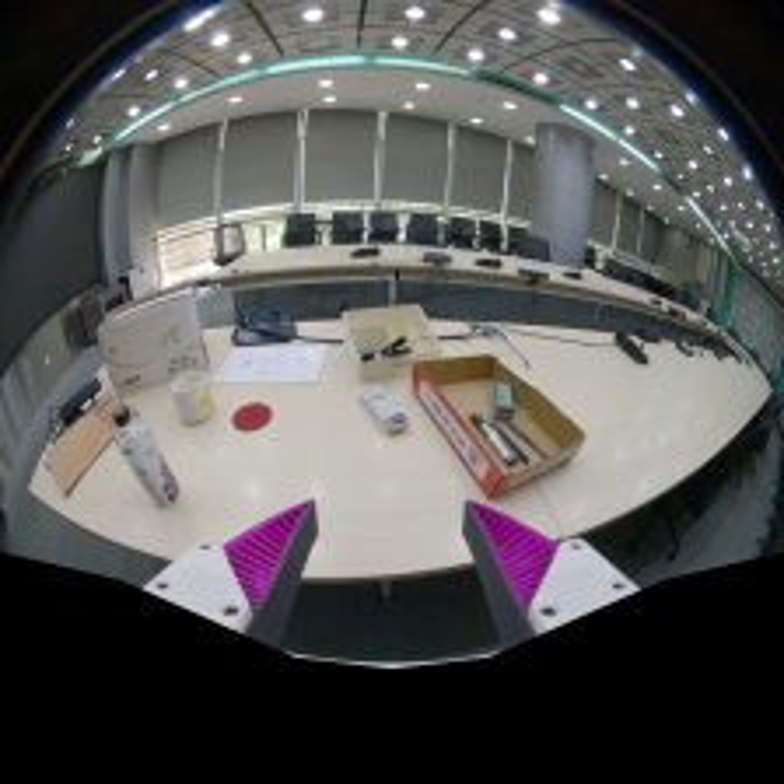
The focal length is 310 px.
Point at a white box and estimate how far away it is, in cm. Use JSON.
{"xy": [369, 330], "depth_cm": 77.9}
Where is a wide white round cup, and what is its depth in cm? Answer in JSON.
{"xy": [190, 397], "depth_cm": 53.1}
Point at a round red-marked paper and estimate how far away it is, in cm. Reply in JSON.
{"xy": [250, 418], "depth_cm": 60.0}
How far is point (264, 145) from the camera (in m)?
3.418
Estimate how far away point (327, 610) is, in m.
0.997
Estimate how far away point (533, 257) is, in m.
3.250
